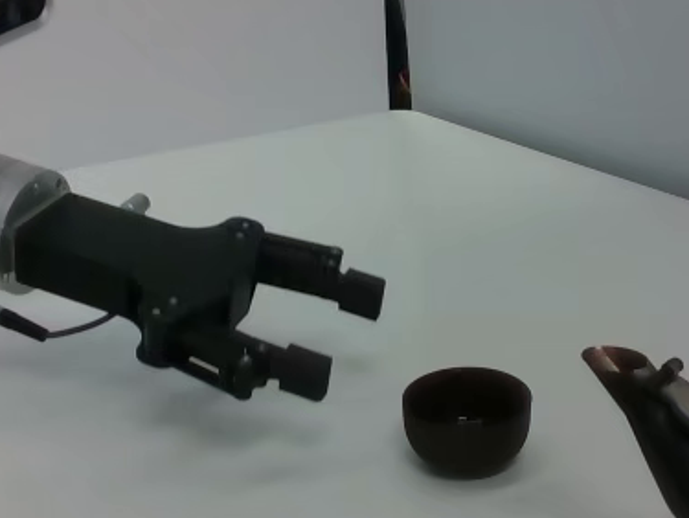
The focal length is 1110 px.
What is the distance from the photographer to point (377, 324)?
584mm

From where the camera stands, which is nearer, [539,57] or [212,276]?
[212,276]

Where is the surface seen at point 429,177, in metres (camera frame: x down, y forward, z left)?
(-0.062, 0.837, -0.064)

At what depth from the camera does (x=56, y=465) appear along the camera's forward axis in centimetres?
46.7

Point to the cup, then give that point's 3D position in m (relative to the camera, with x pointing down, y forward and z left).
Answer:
[471, 419], at (0.066, 0.457, -0.052)

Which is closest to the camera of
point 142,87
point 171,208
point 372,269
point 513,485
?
point 513,485

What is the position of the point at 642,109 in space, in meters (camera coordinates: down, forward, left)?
(-0.104, 0.778, -0.207)

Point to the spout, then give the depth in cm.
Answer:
(656, 397), 31.0 cm

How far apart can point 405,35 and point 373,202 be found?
311mm

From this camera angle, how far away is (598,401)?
49.1 centimetres

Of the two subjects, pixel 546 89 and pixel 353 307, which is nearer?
pixel 353 307

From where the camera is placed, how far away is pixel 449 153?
895mm

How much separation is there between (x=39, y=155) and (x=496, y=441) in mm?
578

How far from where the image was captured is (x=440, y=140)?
0.934m

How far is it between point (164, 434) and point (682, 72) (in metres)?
0.437

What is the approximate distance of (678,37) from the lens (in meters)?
0.729

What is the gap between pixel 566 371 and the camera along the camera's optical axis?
1.708 ft

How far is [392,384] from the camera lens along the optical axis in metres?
0.516

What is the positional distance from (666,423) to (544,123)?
596mm
